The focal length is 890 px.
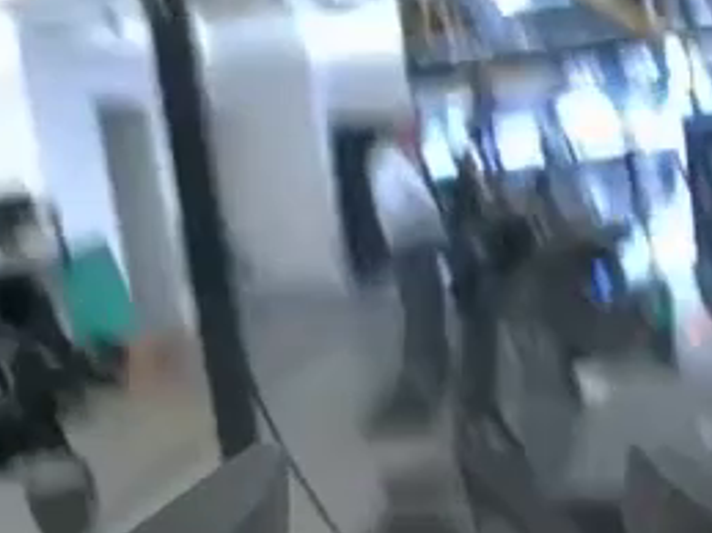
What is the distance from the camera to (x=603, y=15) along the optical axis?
4.065m

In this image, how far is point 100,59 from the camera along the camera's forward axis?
4625mm

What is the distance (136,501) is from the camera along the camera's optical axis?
12.430 ft

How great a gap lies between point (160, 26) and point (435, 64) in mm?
3705

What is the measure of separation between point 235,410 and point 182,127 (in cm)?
28.7

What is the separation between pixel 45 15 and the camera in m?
4.503

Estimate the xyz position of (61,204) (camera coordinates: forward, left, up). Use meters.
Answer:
(4.675, 1.518, 0.314)

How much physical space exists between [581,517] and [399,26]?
389.4 centimetres

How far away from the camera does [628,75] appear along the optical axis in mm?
3992

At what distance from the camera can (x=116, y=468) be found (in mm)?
4195

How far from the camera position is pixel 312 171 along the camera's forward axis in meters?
4.705

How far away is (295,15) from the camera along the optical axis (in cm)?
453.7

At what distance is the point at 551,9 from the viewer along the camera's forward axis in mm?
4053

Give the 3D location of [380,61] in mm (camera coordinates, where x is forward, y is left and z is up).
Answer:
(4601, -133, 1039)

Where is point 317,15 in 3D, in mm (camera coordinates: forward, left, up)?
(4540, 186, 1254)

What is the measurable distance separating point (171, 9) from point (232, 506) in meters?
0.765
